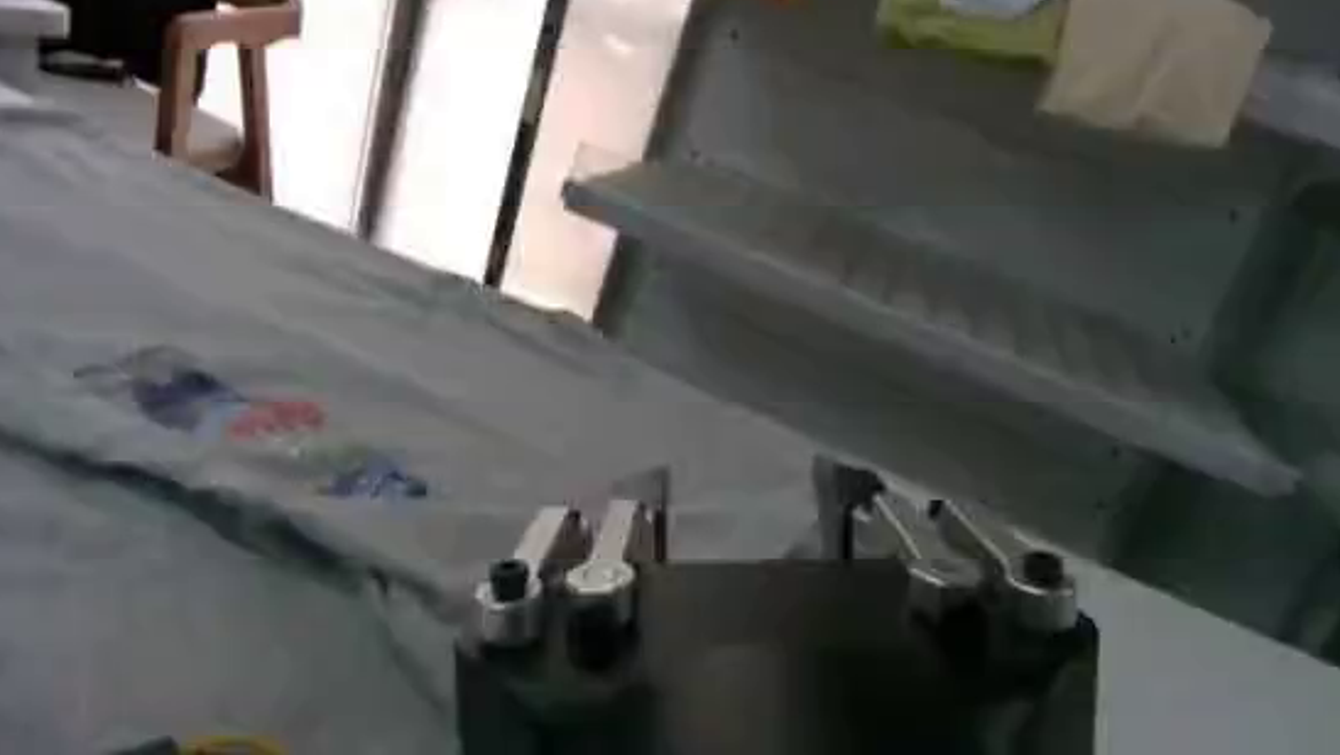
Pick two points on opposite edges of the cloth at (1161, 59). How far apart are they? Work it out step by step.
True size ≈ 18.6 cm
Endpoints: (1064, 32), (1248, 84)
Size in pixels = √((1248 - 1064)² + (84 - 32)²) = 191 px
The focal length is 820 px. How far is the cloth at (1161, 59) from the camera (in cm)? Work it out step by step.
Depth = focal length × true size / size in pixels = 820 × 18.6 / 191 = 79.9 cm
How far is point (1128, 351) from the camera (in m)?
1.093
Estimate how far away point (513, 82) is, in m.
1.637
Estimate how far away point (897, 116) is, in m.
1.237
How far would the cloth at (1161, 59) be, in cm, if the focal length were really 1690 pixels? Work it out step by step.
Depth = focal length × true size / size in pixels = 1690 × 18.6 / 191 = 164.6 cm
